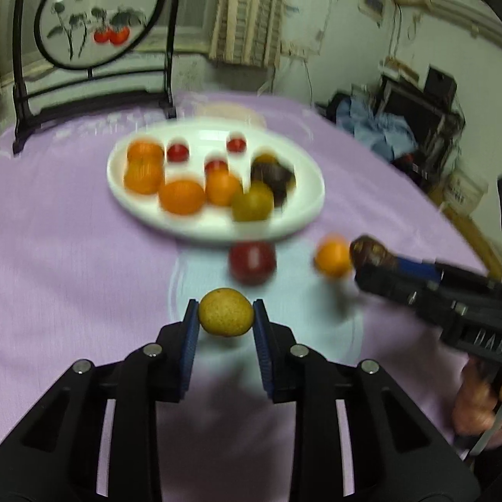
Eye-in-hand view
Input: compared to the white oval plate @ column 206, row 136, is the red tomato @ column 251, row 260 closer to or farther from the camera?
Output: closer
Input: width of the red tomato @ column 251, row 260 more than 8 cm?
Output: no
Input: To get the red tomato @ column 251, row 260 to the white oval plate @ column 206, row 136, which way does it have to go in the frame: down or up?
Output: up
